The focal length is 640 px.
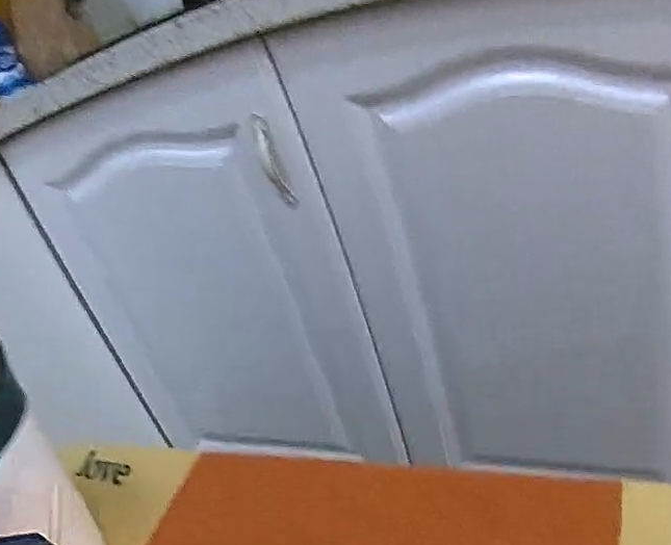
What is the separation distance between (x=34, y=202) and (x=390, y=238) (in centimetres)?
51.4

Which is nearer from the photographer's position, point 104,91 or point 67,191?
point 104,91

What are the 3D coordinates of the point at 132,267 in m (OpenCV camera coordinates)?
(-0.277, -0.014, 0.861)

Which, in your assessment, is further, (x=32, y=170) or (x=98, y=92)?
(x=32, y=170)

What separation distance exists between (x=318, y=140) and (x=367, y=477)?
1.309 ft

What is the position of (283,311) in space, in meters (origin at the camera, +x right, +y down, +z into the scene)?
(-0.065, 0.049, 0.806)

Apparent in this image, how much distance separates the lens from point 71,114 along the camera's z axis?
0.74m

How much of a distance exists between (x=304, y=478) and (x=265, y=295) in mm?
459

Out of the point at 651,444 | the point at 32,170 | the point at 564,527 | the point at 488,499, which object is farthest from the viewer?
the point at 32,170

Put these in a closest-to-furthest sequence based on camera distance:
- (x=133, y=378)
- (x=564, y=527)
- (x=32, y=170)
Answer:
(x=564, y=527) < (x=32, y=170) < (x=133, y=378)

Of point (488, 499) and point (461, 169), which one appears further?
point (461, 169)

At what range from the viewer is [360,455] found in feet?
2.97

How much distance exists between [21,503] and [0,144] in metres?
0.68

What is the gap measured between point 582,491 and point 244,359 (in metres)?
0.64

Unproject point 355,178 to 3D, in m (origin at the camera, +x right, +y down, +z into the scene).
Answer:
(0.021, -0.098, 0.662)

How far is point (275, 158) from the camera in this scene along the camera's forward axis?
0.68m

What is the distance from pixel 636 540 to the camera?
0.26 metres

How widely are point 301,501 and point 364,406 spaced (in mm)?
514

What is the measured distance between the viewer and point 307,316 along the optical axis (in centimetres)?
79.6

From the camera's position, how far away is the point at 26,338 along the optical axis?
84.2cm

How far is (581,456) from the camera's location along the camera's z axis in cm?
74.0

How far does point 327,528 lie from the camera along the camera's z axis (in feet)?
1.04

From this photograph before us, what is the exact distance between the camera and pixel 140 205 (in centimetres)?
78.8
